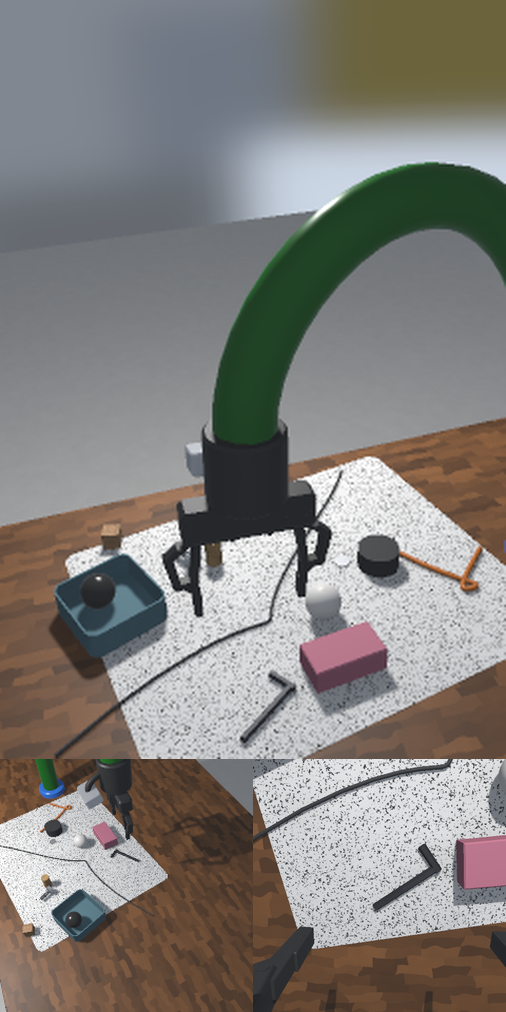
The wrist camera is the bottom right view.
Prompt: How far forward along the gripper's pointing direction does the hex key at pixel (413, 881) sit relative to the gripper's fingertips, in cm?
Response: 13.2 centimeters

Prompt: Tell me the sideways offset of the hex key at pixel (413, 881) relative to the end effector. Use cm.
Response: right 2.0 centimeters

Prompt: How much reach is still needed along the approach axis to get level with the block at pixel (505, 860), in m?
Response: 0.106 meters

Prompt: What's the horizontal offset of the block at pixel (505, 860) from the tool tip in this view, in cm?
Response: right 10.1 centimeters

